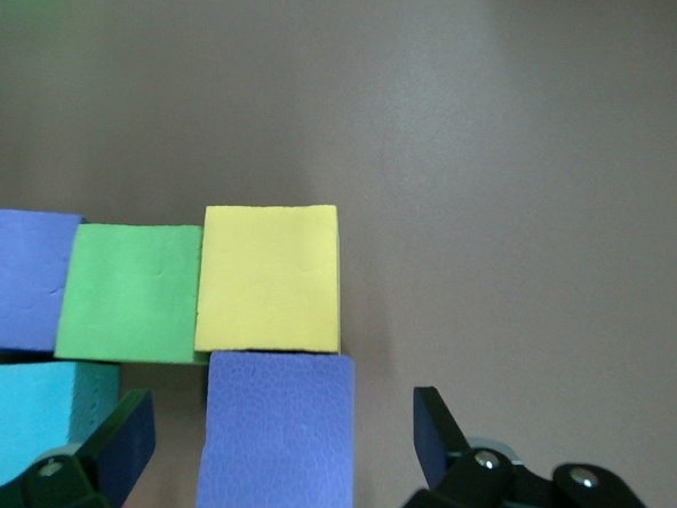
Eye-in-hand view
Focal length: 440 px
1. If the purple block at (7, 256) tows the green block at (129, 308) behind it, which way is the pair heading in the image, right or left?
left
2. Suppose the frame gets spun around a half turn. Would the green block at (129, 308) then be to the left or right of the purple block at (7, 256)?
left
